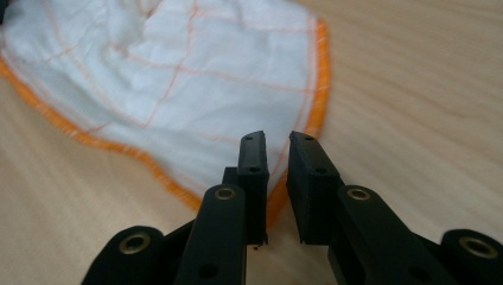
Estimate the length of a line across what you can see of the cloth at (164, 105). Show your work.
Physical size ≈ 18.3 cm
Edges: (32, 105), (324, 105)
Size in the image = 324 - 32 = 292 px
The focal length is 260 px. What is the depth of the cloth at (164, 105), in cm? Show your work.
Distance from the camera = focal length * physical size / size in the image = 260 * 18.3 / 292 = 16.3 cm
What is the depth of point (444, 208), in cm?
11.4
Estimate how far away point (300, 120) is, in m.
0.14
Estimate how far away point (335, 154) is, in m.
0.13
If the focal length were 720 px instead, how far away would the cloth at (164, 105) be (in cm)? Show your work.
Distance from the camera = focal length * physical size / size in the image = 720 * 18.3 / 292 = 45.1 cm
